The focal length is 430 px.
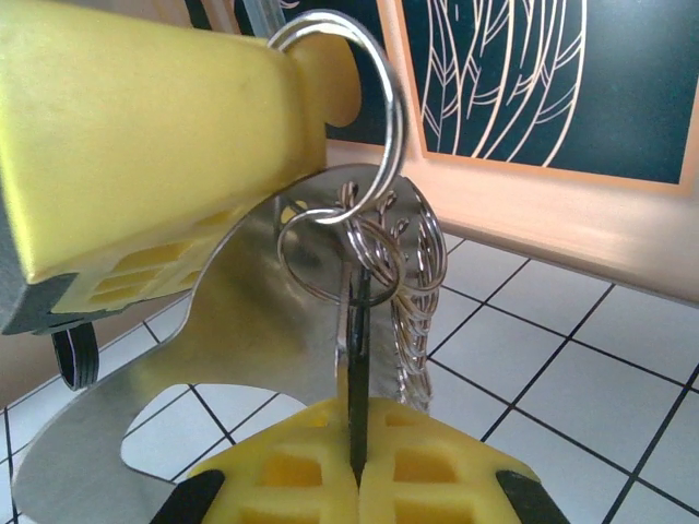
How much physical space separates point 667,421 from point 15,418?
28.52 inches

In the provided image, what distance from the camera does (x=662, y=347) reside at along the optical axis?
392 mm

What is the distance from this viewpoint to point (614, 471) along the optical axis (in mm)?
321

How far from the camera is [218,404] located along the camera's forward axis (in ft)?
1.583

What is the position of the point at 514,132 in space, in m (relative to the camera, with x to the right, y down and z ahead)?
(0.191, -0.155, 0.496)

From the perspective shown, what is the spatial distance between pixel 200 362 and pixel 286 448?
0.053 meters

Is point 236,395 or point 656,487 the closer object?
point 656,487

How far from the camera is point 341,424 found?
79 millimetres

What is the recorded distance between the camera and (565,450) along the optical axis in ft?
1.122

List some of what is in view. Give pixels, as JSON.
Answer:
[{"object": "thin dark key", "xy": [357, 372]}]

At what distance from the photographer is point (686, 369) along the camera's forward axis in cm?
37.0

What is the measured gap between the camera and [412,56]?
546mm

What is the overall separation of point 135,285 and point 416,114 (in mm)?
576

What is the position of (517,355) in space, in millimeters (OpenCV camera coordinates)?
(168, 89, 430)

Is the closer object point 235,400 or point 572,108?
point 572,108

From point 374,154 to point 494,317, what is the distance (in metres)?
0.358

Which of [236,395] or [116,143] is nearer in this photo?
[116,143]

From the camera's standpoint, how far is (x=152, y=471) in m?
0.432
